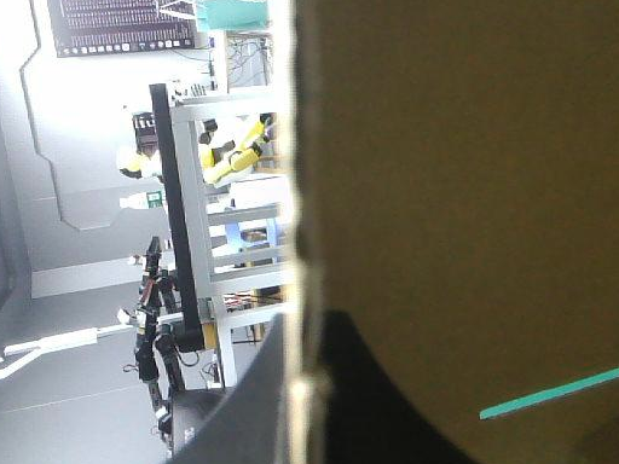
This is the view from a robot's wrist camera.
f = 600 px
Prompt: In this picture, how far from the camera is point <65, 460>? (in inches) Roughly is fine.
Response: 137 in

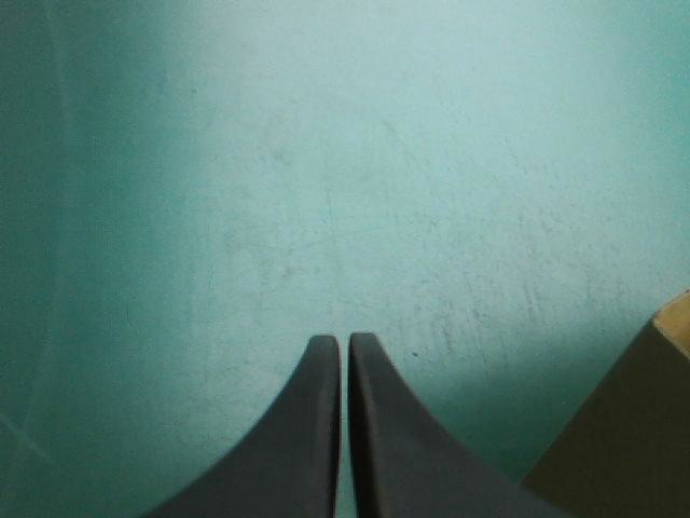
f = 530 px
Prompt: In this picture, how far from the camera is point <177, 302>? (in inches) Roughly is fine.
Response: 12 in

